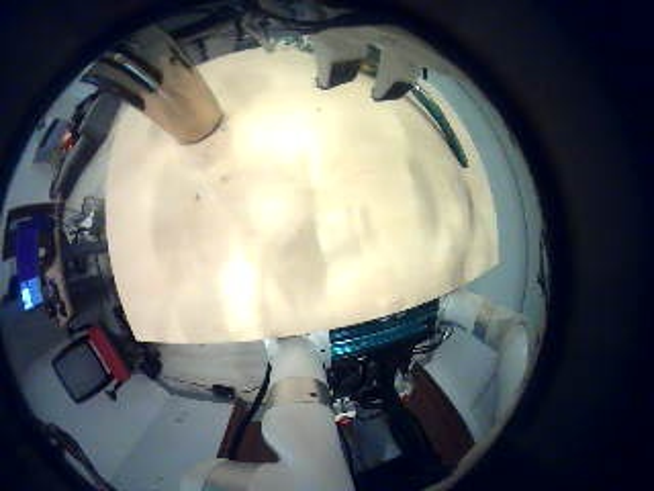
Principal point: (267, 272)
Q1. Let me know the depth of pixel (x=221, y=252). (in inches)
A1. 9.8

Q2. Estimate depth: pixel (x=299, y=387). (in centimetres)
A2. 17.6

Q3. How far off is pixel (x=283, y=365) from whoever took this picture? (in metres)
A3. 0.231

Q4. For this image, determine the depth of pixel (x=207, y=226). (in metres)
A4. 0.243

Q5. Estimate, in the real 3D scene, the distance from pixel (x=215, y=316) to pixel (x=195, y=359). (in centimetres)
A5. 121.1

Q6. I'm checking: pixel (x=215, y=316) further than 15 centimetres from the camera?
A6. Yes.

